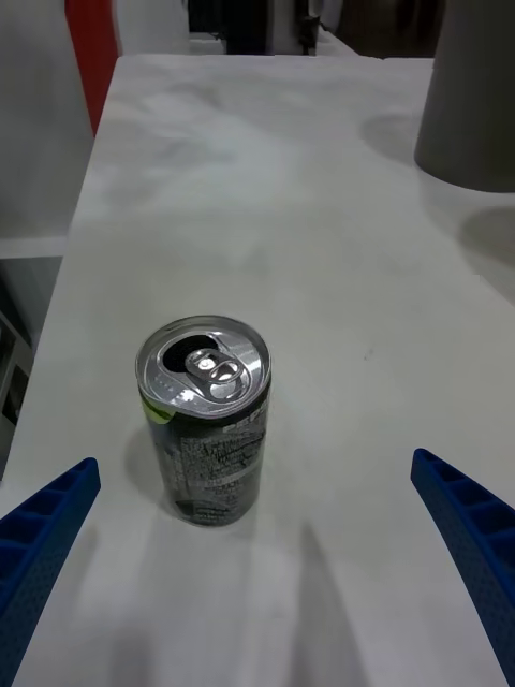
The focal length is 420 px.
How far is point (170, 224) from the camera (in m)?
0.419
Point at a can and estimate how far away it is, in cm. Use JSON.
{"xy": [204, 399], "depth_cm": 15.2}
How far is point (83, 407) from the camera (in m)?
0.263
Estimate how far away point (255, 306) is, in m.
0.340
